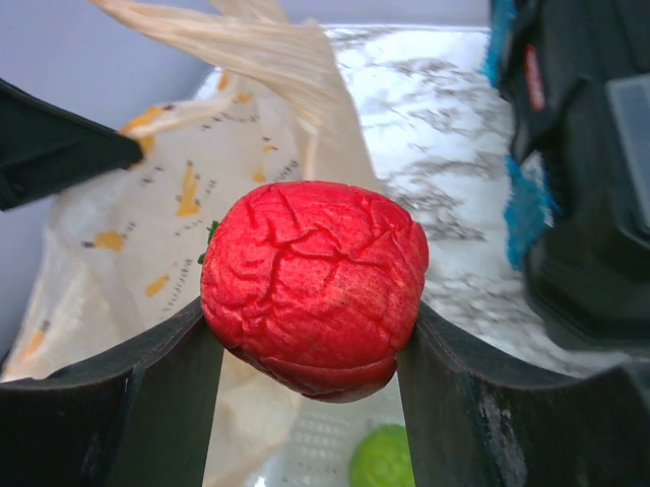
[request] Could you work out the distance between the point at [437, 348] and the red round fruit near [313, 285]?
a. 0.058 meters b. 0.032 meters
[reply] b. 0.032 meters
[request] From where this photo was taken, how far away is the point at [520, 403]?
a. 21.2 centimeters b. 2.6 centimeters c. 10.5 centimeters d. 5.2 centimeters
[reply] d. 5.2 centimeters
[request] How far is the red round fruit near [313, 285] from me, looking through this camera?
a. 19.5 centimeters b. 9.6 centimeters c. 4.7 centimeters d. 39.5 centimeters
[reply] b. 9.6 centimeters
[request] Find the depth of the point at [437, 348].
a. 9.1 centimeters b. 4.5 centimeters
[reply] a. 9.1 centimeters
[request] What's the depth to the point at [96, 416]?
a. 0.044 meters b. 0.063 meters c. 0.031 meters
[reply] b. 0.063 meters
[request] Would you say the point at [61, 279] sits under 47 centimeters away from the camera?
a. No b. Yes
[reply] b. Yes
